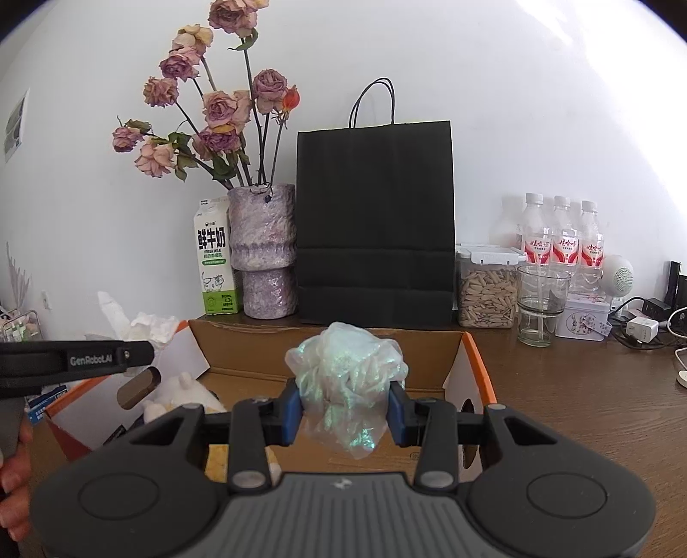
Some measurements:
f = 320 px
Q: How far does the camera sit from the seed jar at 485,292? Measure in centimeters. No need to be exact. Just the number.
A: 47
Q: The point at 439,455 and the cream plush toy at 180,386: which of them is farther from the lens?
A: cream plush toy at 180,386
Q: Distance from the seed jar at 485,292 to the cream plush toy at 180,386? Measure in centimeters. No need to be exact. Just the number.
A: 44
